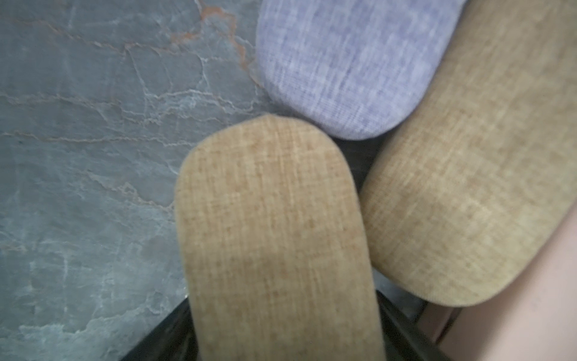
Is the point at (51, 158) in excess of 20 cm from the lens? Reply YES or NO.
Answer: NO.
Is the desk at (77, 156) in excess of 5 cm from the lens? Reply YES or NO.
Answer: YES.
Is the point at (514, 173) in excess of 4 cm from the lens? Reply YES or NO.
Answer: YES.
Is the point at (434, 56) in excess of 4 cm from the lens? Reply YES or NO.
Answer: YES.
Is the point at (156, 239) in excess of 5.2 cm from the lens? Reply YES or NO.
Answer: YES.
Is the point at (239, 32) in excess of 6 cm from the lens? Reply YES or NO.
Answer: YES.
